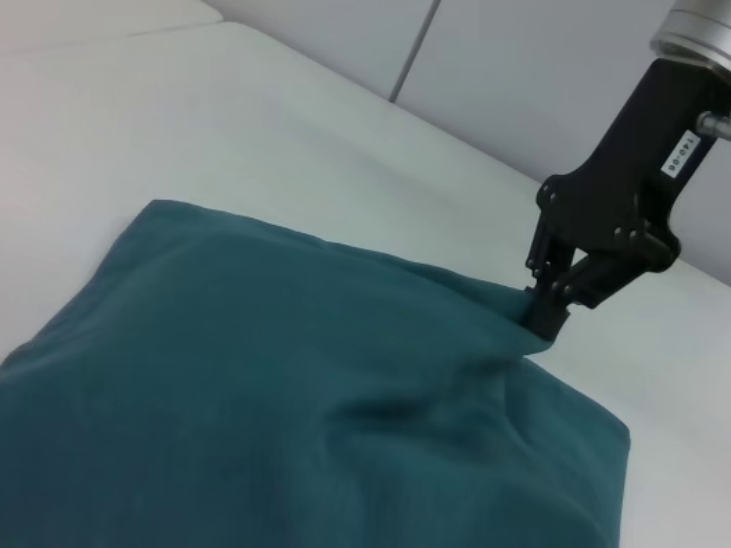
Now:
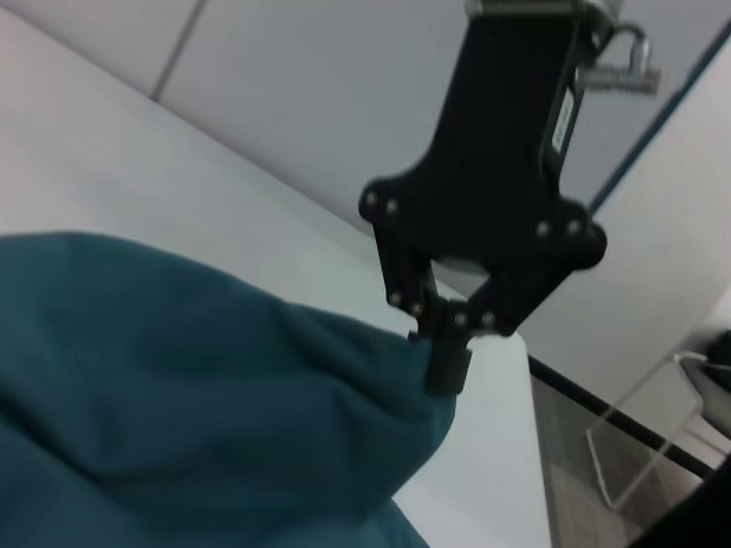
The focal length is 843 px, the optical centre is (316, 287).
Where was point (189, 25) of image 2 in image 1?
[428, 29]
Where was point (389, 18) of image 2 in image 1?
[634, 2]
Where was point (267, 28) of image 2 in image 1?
[505, 24]
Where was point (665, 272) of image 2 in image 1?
out of view
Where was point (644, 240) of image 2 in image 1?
out of view
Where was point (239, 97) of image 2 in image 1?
[477, 94]
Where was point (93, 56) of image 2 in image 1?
[338, 67]
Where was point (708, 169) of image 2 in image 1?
out of view
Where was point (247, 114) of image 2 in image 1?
[486, 110]
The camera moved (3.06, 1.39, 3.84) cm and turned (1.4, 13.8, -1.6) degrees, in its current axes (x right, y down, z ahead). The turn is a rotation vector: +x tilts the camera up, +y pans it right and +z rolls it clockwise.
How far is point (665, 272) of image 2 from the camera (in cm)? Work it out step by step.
Same point in image 1: out of view, so can't triangulate
Depth by eye ≈ 245.3 cm
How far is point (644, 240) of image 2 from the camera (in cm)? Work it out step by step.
Same point in image 1: out of view, so can't triangulate
Depth by eye ≈ 243.1 cm
